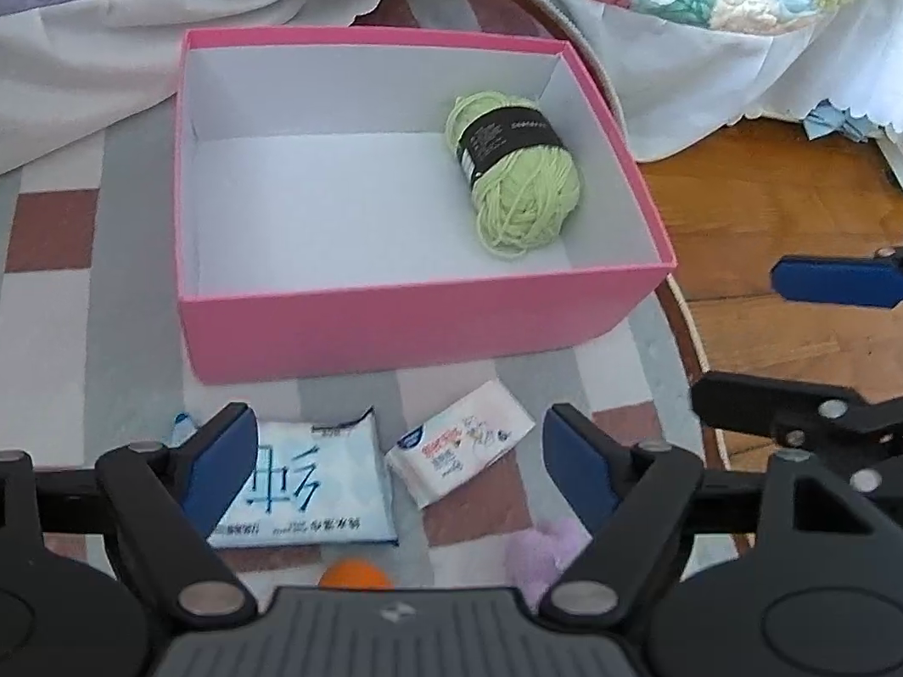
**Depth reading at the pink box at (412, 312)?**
Close to 33.4 cm.

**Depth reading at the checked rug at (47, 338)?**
Close to 36.5 cm.

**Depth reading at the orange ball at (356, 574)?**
Close to 30.2 cm.

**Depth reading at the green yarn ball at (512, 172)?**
Close to 43.1 cm.

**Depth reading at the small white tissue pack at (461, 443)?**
Close to 36.5 cm.

